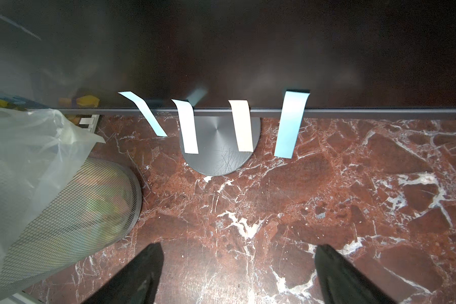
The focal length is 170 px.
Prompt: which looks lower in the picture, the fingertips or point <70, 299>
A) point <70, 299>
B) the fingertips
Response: A

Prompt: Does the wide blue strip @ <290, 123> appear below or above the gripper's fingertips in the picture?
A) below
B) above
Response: B

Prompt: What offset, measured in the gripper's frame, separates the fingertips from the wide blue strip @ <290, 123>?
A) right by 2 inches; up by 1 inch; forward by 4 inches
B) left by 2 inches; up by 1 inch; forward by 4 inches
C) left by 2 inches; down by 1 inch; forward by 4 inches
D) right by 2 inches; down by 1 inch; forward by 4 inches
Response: A

